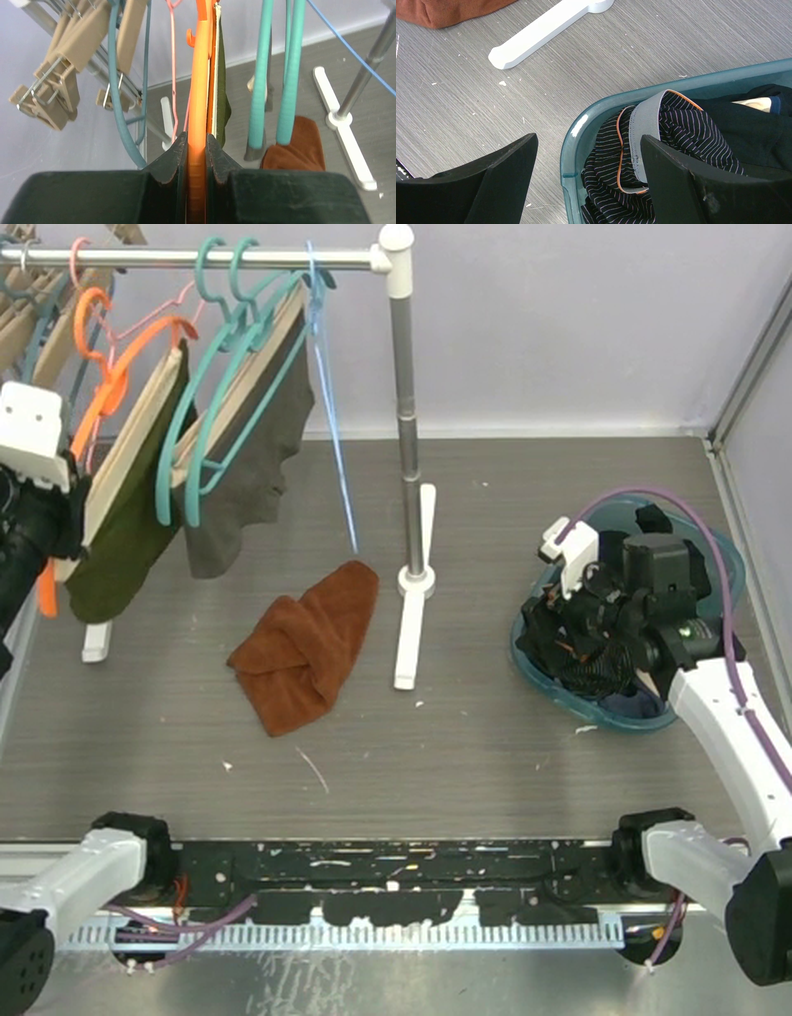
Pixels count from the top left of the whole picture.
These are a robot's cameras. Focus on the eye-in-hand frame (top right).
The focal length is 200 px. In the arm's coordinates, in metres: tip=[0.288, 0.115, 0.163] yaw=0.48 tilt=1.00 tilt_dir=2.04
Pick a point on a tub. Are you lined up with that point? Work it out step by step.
Tub: pixel (570, 154)
Spot straight below the gripper: (588, 138)
Error right in the image ≈ -0.019 m
Error up in the image ≈ -0.016 m
Image right, in the arm's axes = (cos(yaw), sin(yaw)) = (cos(0.48), sin(0.48)) = (0.887, 0.462)
Image up, in the arm's axes = (-sin(yaw), cos(yaw)) = (-0.462, 0.887)
Move = error right × image right + error up × image up = -0.019 × (0.887, 0.462) + (-0.016) × (-0.462, 0.887) = (-0.009, -0.023) m
Goal = tip + move = (0.288, 0.115) + (-0.009, -0.023) = (0.279, 0.092) m
Length of the move = √((-0.009)² + (-0.023)²) = 0.025 m
Lined up (within 0.02 m)? 0.025 ≥ 0.02, so no
